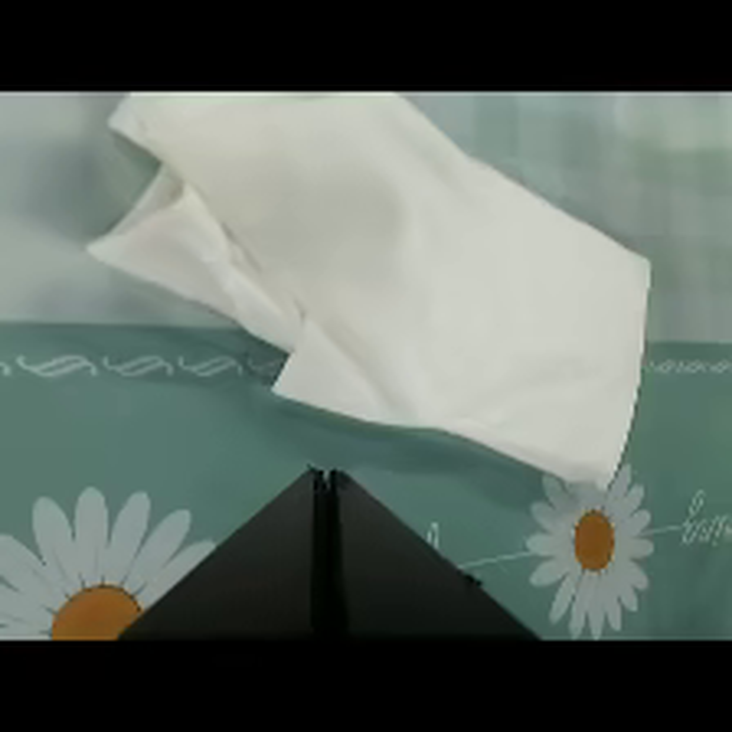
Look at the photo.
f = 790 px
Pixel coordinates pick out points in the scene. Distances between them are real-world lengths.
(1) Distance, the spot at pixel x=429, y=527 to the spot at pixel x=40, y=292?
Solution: About 22.9 cm apart.
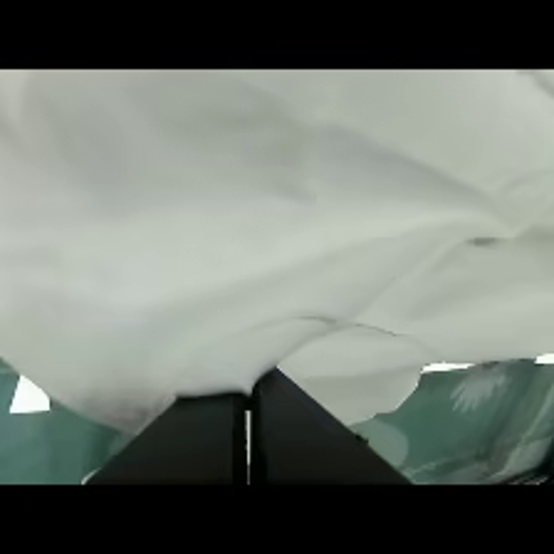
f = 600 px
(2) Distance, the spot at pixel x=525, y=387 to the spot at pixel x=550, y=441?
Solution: About 16.8 cm apart.
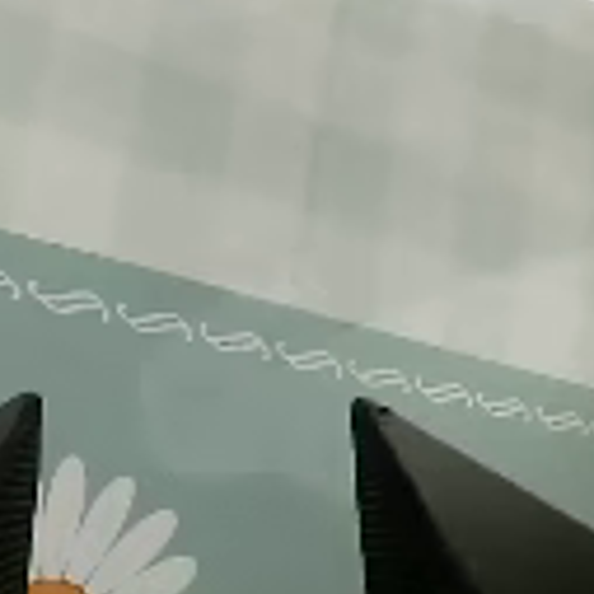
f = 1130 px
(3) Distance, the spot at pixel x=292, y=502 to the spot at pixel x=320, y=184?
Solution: About 12.6 cm apart.
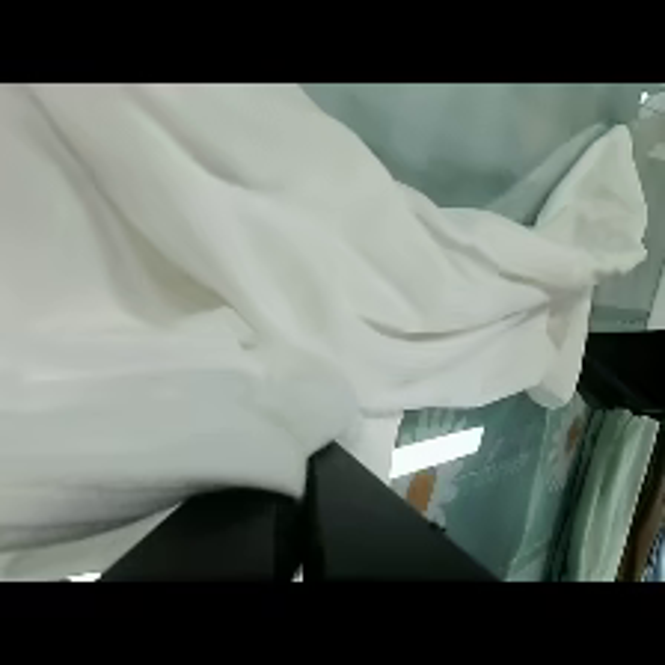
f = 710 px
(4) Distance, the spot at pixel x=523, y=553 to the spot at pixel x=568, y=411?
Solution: About 13.9 cm apart.
